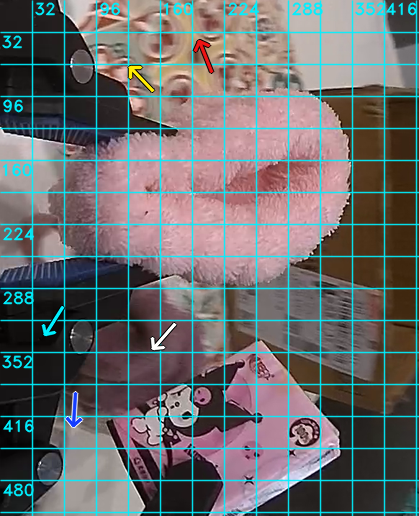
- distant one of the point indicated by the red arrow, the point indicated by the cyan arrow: the point indicated by the red arrow
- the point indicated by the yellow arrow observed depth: 280 mm
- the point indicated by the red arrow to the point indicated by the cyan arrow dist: 303 mm
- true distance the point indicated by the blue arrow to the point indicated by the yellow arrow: 248 mm
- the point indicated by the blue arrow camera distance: 284 mm
